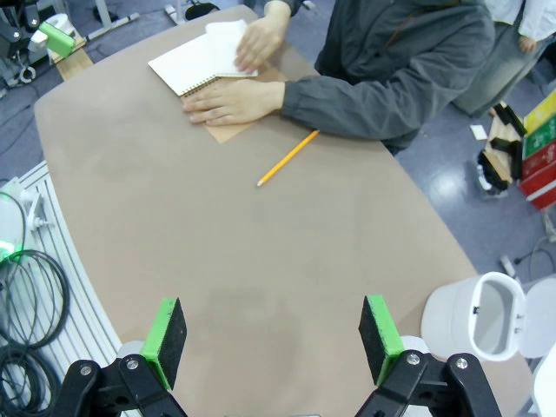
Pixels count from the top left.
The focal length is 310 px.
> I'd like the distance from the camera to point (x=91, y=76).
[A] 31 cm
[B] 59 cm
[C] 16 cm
B
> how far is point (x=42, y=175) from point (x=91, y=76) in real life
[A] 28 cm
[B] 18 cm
A
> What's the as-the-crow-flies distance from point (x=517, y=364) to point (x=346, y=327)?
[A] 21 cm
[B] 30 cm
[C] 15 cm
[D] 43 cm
D
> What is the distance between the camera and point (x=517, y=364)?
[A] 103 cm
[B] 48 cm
B
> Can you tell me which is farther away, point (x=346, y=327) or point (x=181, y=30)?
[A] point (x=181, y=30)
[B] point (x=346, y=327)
A
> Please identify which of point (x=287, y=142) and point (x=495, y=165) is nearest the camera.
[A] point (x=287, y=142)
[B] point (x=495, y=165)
A
